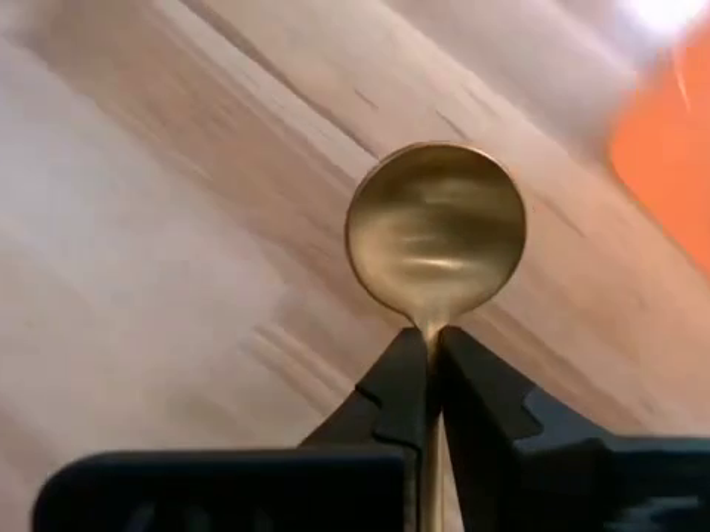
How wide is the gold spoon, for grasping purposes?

Best guess: 39 mm.

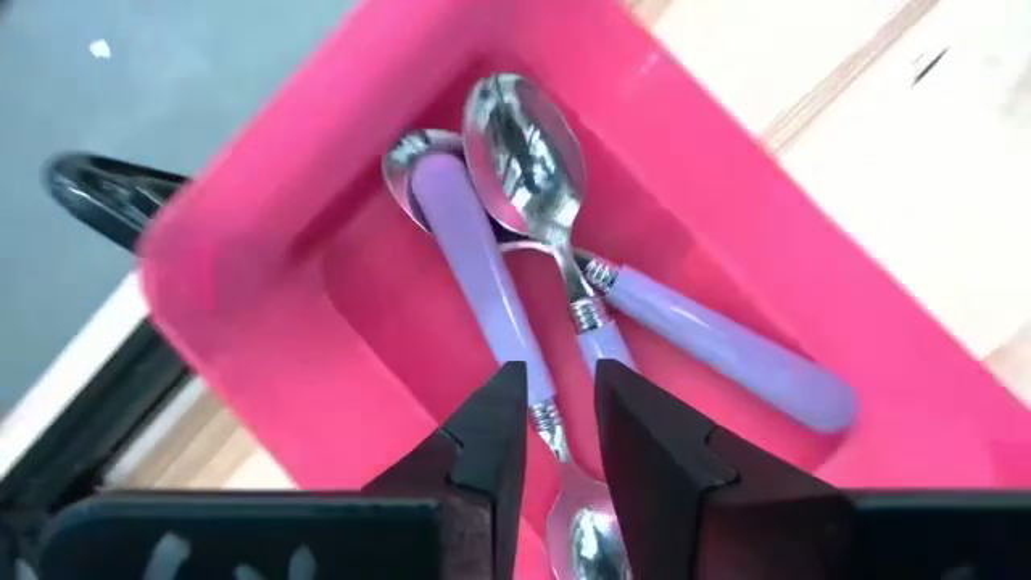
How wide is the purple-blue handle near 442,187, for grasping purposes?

Best guess: 15 mm.

